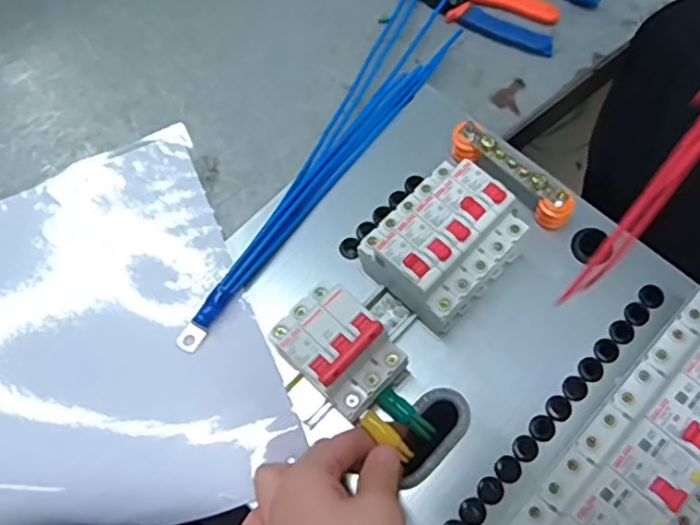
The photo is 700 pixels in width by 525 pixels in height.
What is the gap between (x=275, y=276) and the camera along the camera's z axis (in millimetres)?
477

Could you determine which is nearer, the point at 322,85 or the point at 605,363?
the point at 605,363

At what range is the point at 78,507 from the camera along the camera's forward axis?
431mm

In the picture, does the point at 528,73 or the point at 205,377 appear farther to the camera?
the point at 528,73

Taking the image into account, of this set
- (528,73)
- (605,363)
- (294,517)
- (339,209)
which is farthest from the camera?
(528,73)

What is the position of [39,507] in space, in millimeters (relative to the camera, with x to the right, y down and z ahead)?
(-202, 162, 431)

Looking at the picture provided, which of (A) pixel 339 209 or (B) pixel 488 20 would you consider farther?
(B) pixel 488 20

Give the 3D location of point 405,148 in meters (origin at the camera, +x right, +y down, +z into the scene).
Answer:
(0.047, -0.093, 0.513)

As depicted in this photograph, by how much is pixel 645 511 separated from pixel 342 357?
0.19 m

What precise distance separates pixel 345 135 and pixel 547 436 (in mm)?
282

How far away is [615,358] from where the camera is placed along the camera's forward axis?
430 millimetres

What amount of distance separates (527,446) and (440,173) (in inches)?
7.69

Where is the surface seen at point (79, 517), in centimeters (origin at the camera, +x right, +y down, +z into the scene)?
(-17.6, 16.8, 42.9)

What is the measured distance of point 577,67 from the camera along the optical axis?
0.55 metres

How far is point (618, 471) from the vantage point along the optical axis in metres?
0.34

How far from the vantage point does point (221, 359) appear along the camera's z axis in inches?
17.90

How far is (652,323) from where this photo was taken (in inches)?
17.26

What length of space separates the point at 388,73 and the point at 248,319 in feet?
0.81

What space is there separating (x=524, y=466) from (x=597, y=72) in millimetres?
347

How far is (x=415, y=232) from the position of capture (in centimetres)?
40.5

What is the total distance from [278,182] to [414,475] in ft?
0.82

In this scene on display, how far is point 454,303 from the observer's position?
0.41 meters

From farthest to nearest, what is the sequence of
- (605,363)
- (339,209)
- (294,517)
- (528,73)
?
(528,73) → (339,209) → (605,363) → (294,517)
